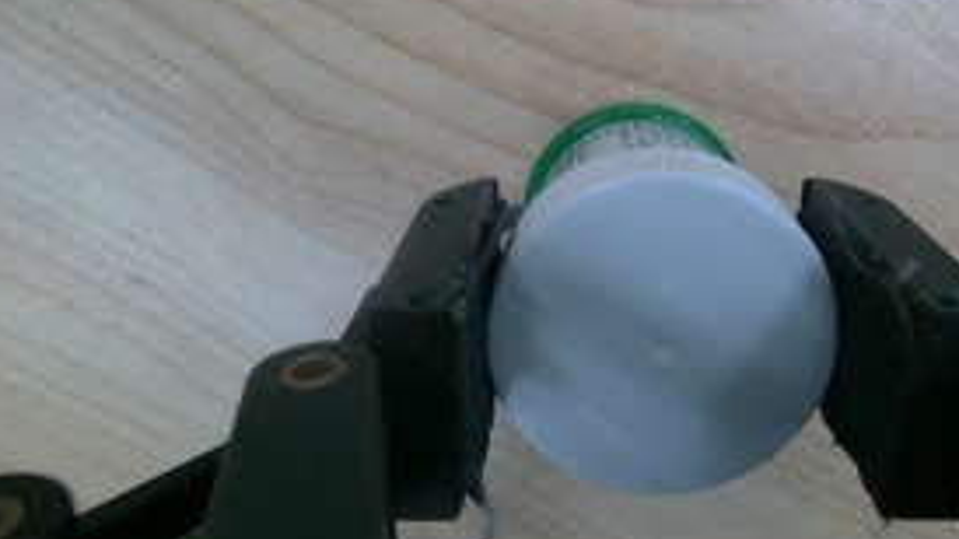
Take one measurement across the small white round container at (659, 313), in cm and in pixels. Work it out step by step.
True size ~ 3.9 cm
Edge pixels: (526, 435), (769, 193)
Apparent size = sqrt((769 - 526)**2 + (435 - 193)**2) = 343 px
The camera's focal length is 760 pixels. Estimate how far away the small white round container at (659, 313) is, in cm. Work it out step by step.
Depth = focal length * true size / apparent size = 760 * 3.9 / 343 = 8.6 cm
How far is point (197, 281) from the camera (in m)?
0.14
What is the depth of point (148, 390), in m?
0.15
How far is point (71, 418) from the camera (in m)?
0.15
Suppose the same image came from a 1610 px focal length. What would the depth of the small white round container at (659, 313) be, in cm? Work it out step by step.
Depth = focal length * true size / apparent size = 1610 * 3.9 / 343 = 18.3 cm
